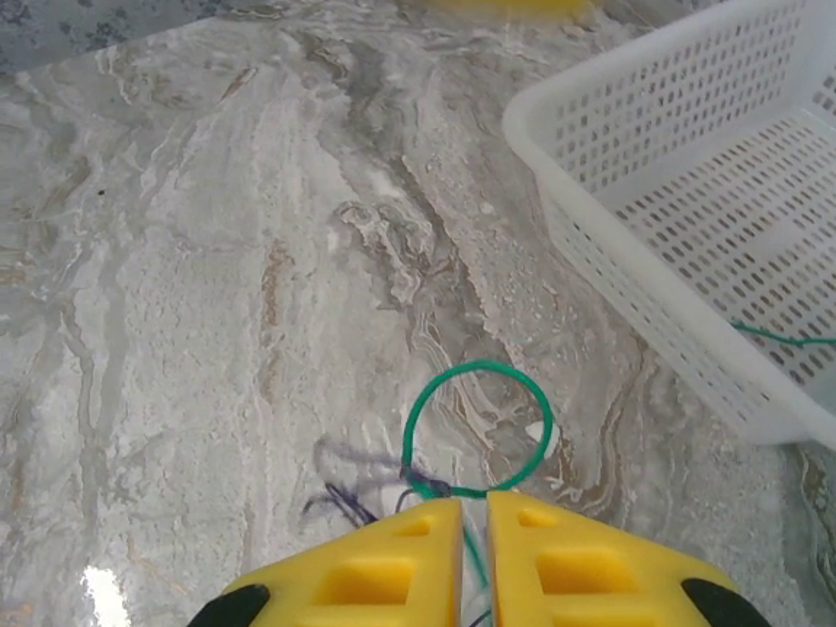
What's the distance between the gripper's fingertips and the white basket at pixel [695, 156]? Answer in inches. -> 16.8
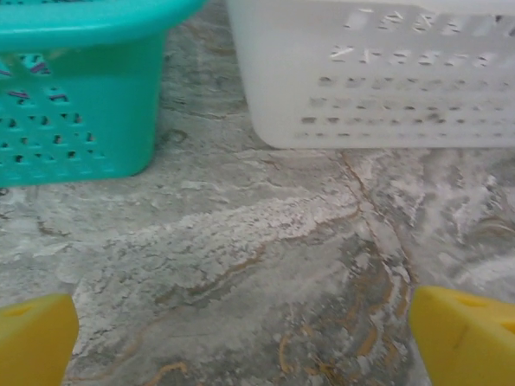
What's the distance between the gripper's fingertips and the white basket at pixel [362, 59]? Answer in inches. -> 3.4
